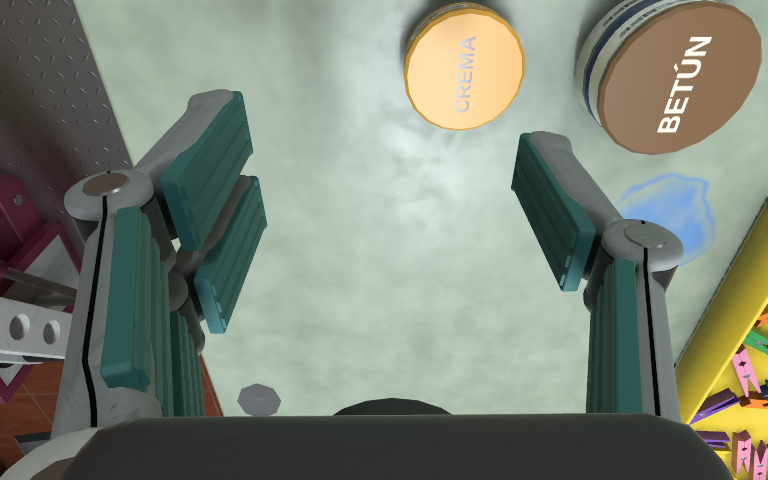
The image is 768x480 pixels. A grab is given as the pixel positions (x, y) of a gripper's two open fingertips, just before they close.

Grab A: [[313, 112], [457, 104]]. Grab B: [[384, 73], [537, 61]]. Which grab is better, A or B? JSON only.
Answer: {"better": "B", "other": "finger_hits_object"}

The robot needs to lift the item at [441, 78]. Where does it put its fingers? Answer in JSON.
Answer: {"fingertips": [[390, 100], [534, 24]]}

